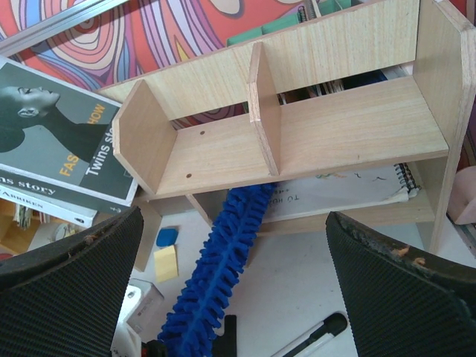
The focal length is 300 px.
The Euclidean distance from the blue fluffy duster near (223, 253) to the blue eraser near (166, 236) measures 0.34 metres.
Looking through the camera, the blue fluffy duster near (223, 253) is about 0.38 metres away.
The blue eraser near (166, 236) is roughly 0.05 metres across.
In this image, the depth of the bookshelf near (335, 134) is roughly 0.38 metres.
